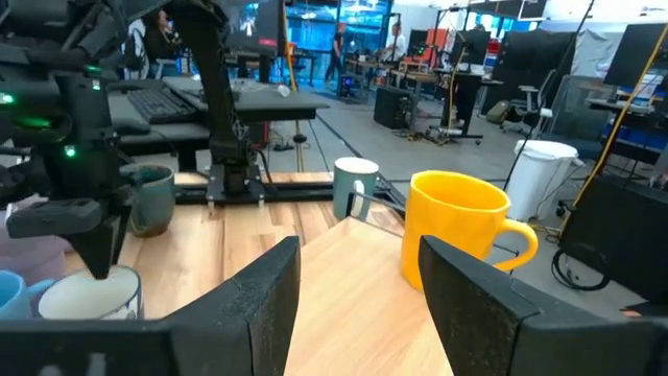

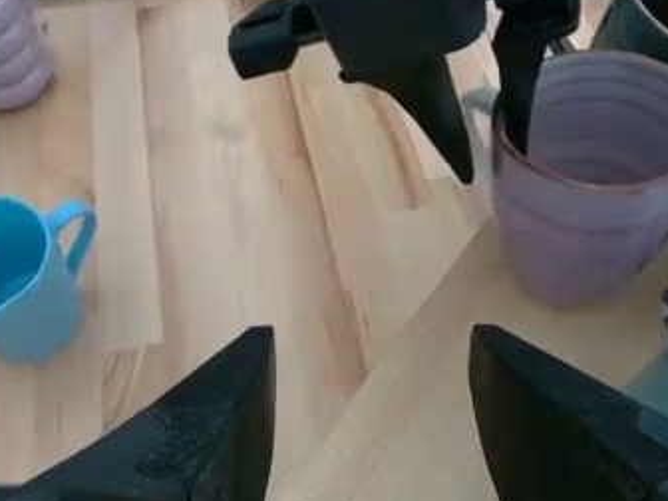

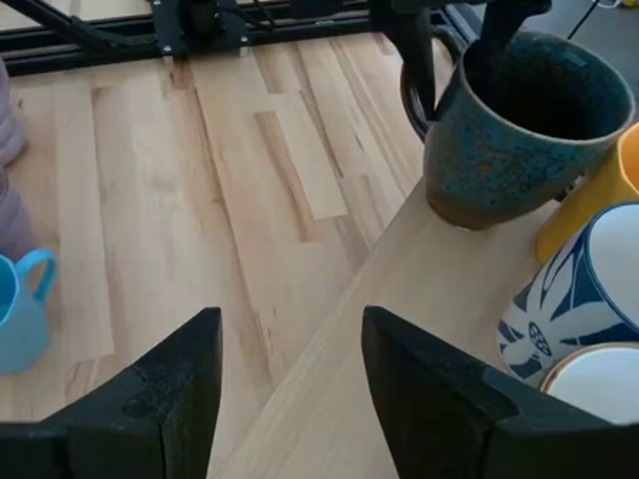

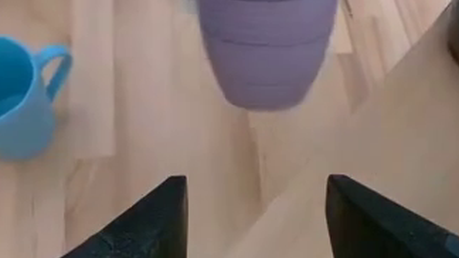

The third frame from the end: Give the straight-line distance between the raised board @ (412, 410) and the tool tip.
approximately 20.7 centimetres

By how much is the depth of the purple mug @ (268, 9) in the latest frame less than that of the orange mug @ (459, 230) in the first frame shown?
4.0 centimetres

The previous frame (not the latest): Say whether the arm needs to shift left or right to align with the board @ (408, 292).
right

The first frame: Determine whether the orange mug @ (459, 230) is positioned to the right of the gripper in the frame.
yes

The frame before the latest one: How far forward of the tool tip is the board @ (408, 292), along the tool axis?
approximately 19.6 centimetres

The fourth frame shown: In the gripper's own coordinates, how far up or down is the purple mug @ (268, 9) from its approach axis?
up 2.2 centimetres

